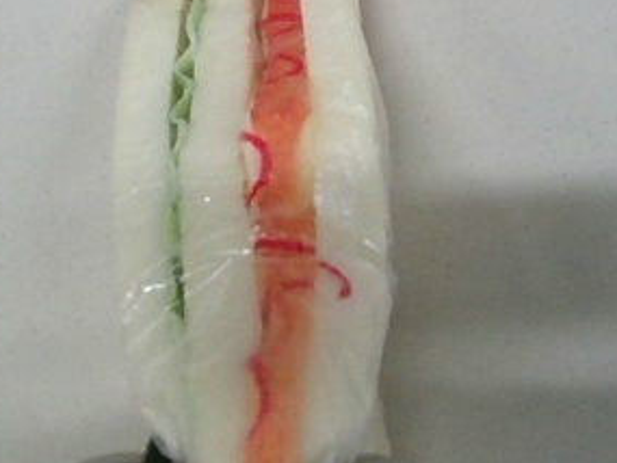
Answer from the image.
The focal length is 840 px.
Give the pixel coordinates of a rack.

I can't see the rack here.

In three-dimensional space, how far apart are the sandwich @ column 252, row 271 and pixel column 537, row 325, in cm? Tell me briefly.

Just about 9.2 cm.

